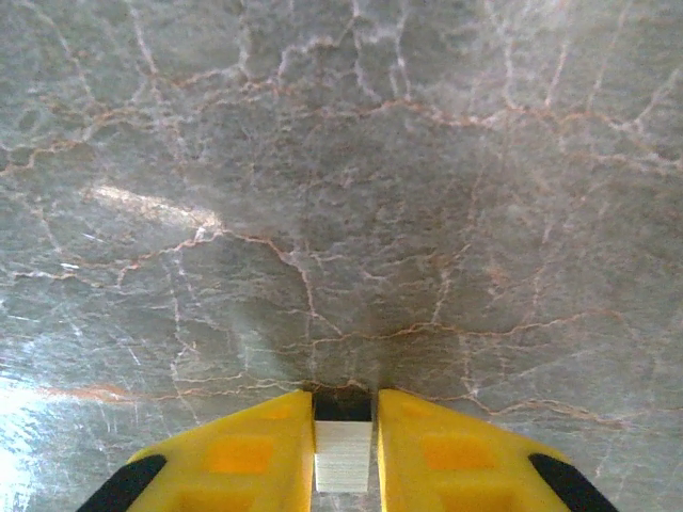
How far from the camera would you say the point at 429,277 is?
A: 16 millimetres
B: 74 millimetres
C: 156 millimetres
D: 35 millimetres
B
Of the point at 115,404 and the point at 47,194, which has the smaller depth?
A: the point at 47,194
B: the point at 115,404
A
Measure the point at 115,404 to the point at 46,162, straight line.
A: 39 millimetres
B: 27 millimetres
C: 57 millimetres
C
